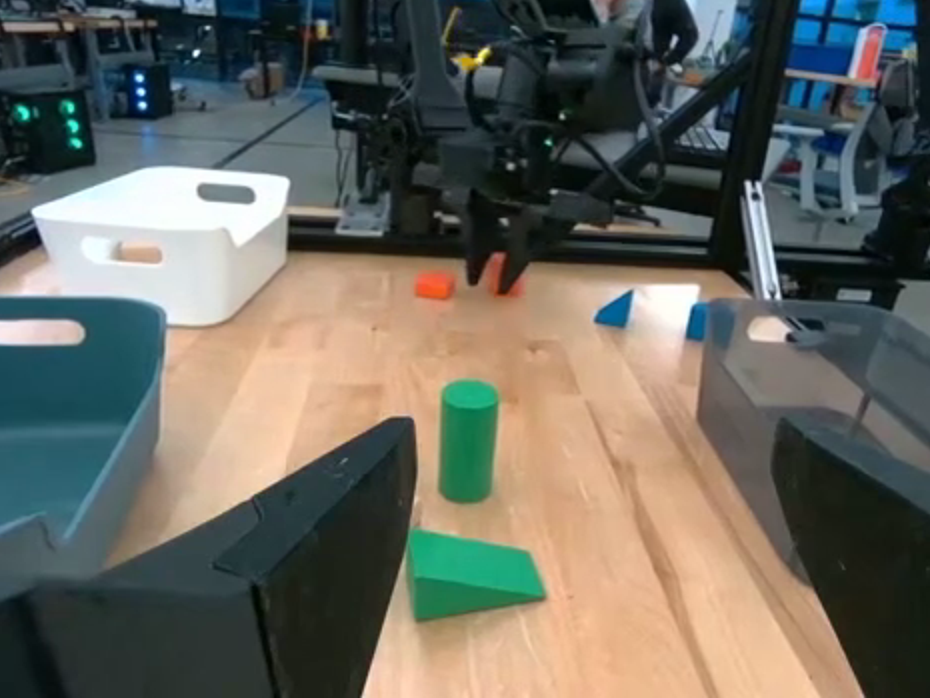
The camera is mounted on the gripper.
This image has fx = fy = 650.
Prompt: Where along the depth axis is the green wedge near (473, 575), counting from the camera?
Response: 27.9 cm

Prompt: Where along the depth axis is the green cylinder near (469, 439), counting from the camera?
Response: 32.7 cm

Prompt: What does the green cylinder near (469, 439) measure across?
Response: 2.8 cm

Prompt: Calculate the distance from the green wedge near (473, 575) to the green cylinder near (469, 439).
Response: 7.1 cm

